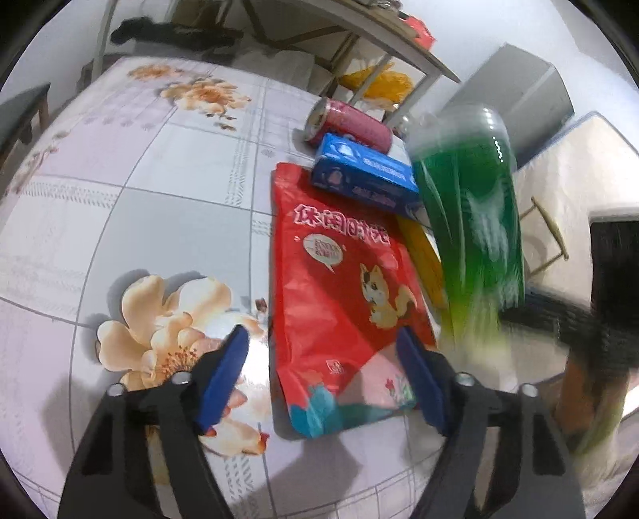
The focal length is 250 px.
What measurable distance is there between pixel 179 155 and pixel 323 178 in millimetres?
121

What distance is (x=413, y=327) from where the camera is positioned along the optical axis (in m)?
0.184

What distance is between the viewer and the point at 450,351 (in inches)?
7.68

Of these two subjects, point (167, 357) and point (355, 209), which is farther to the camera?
point (355, 209)

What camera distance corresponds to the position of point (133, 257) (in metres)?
0.107

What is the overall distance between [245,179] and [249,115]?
0.123 meters

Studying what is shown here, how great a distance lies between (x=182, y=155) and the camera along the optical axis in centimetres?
15.9

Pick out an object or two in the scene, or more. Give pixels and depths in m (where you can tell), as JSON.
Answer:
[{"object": "blue box", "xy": [364, 176], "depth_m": 0.187}, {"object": "red can", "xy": [348, 128], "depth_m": 0.224}, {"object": "red snack pouch", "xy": [344, 288], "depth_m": 0.168}, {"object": "shelf table", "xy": [397, 44]}, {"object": "bottle", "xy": [471, 208]}, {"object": "yellow packet", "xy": [419, 256], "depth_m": 0.227}]

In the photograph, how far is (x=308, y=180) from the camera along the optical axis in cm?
20.8

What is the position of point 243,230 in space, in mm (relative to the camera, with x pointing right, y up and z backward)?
(-50, 25, -154)

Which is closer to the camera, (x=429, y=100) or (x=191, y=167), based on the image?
(x=191, y=167)

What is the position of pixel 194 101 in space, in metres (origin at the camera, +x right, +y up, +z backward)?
(-0.143, 0.191, -0.205)

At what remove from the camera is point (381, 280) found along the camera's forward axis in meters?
0.192

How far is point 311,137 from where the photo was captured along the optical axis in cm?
23.6

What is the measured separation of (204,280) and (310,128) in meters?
0.212

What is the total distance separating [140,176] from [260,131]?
0.455 feet

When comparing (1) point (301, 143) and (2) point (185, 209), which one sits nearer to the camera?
(2) point (185, 209)

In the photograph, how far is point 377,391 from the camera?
0.134m
